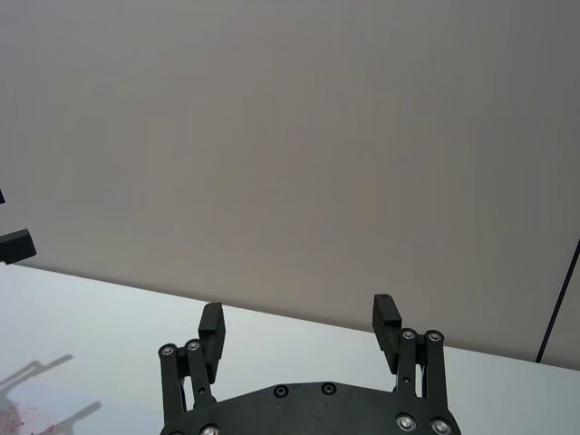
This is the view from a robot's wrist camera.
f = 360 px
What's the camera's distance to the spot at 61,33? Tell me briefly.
The depth of the spot at 61,33 is 41.7 cm.
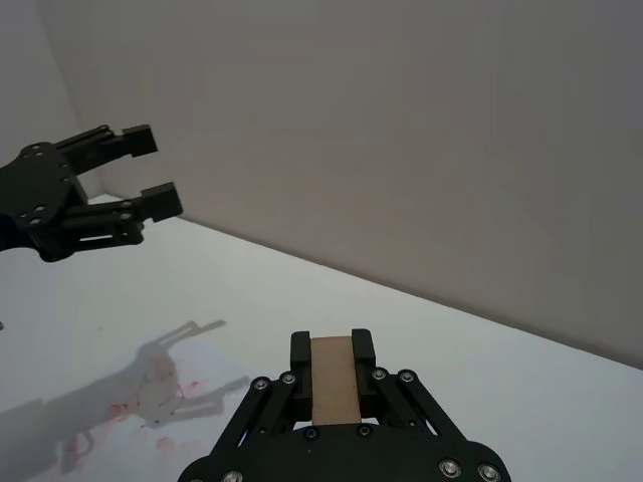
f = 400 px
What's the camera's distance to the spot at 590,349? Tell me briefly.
The depth of the spot at 590,349 is 35.9 cm.
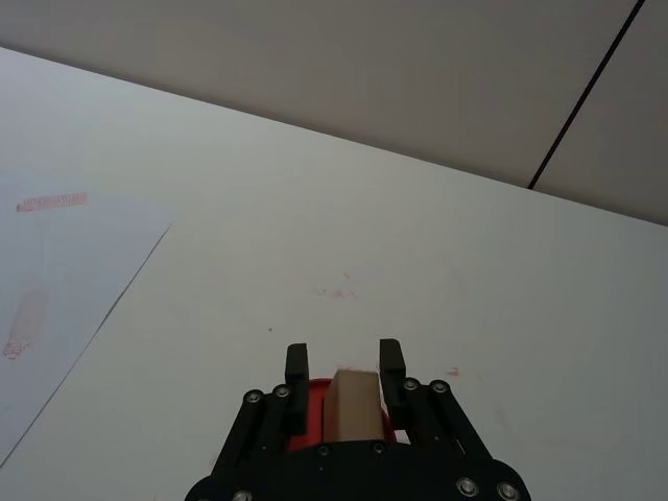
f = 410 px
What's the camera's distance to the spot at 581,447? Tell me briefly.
The depth of the spot at 581,447 is 23.1 cm.
